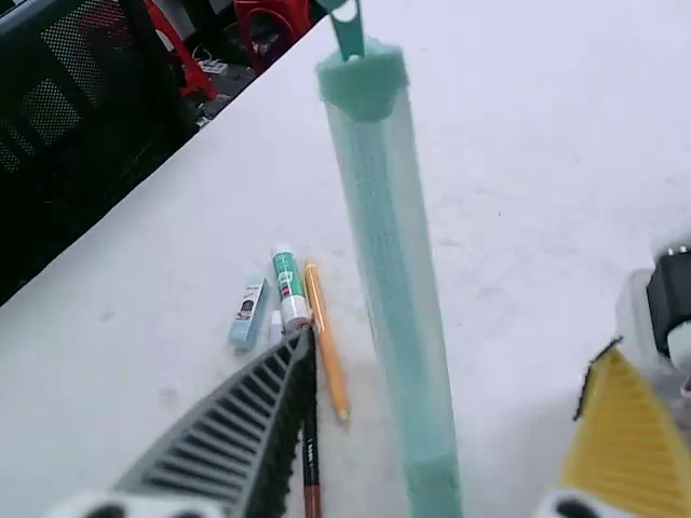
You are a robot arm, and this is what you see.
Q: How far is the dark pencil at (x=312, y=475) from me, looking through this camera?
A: Somewhere near 30.8 centimeters.
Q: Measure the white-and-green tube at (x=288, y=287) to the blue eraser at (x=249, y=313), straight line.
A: Close to 3.7 centimeters.
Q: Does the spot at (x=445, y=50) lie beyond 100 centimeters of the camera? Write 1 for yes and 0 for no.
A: 0
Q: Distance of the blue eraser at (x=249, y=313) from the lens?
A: Around 38.9 centimeters.
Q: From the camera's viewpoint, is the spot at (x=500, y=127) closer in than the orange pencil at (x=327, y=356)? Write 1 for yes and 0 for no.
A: 0
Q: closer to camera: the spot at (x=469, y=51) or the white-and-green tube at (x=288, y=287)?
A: Closer: the white-and-green tube at (x=288, y=287)
